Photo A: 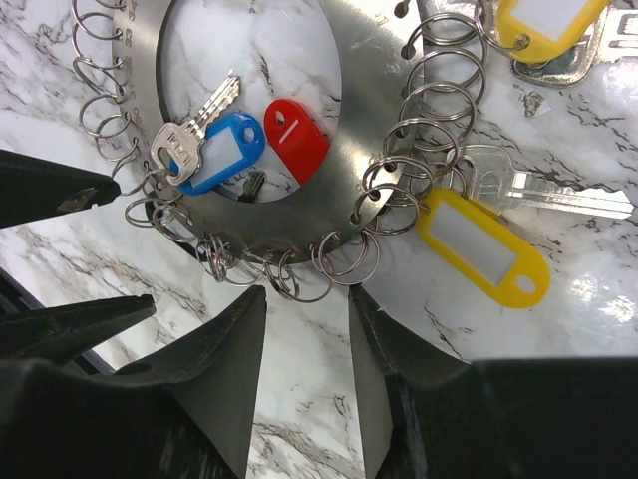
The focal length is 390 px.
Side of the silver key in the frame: left.
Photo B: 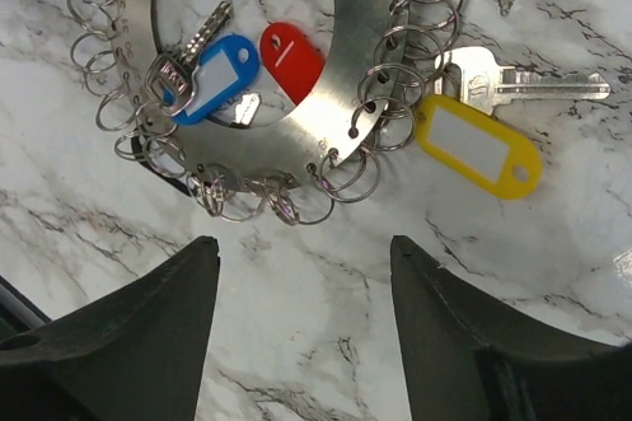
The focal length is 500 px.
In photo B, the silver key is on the right.
